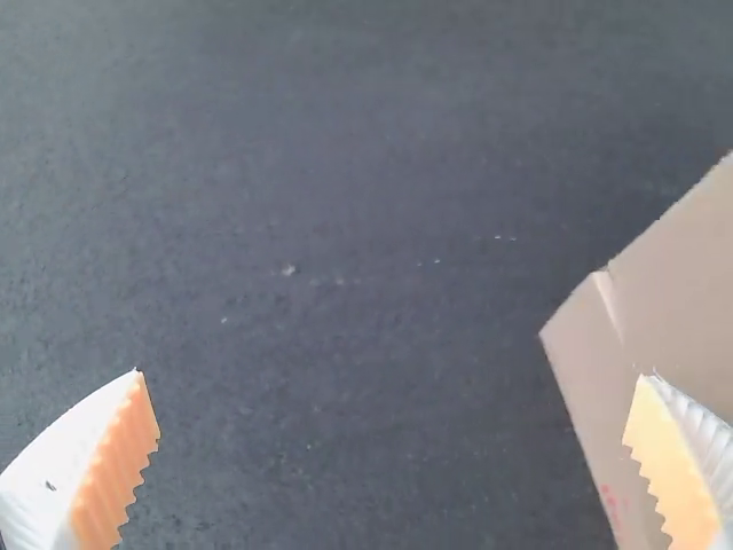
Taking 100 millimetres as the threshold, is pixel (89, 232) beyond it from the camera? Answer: Yes
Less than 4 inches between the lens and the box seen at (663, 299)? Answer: No
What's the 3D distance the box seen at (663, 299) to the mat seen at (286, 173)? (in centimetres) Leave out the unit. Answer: 19.1
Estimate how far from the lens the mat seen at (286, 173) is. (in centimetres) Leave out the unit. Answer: 29.4
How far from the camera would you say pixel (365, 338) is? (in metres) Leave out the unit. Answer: 0.270
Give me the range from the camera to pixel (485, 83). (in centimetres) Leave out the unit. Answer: 31.0
